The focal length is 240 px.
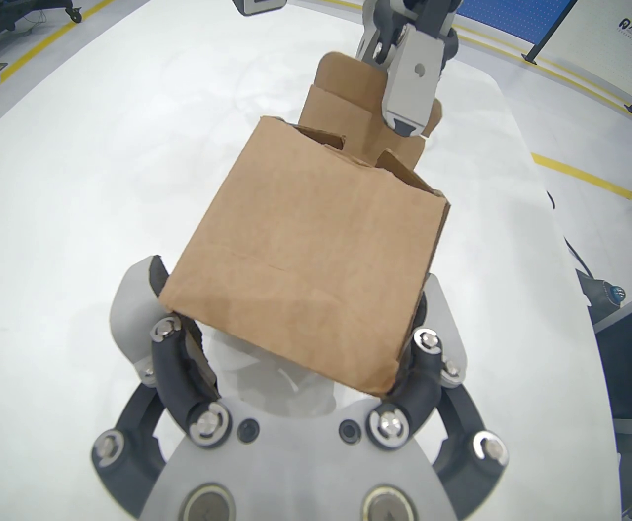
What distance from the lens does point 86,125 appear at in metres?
0.198

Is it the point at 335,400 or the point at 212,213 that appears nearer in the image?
the point at 212,213

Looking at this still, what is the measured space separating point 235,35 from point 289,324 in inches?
16.02

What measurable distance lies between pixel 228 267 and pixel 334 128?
4.11 inches

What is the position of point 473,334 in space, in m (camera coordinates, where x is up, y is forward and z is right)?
(-0.054, 0.176, 0.131)

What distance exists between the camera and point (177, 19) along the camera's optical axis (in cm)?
30.0

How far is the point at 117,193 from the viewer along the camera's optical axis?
17.5 cm

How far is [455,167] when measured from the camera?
26.0 cm

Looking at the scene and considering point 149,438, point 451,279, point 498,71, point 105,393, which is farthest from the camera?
point 498,71

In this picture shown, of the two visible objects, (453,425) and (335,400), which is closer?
(453,425)

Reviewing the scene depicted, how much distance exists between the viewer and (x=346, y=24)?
0.369 metres

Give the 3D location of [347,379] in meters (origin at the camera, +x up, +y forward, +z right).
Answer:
(-0.038, 0.077, 0.015)

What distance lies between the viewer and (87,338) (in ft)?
0.431

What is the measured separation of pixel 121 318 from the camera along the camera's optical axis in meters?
0.078

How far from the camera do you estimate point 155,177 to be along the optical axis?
0.186 m

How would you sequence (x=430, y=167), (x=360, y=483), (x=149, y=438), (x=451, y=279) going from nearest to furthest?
(x=360, y=483) < (x=149, y=438) < (x=451, y=279) < (x=430, y=167)

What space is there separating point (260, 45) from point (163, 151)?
0.227 m

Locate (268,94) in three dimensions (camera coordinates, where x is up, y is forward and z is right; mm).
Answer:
(187, 254, -37)

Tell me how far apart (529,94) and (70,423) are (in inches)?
113.58

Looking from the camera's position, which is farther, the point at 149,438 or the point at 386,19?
the point at 386,19

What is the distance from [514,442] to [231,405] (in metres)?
0.201

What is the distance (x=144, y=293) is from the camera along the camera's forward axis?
8.2cm

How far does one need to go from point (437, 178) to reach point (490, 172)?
0.086 meters
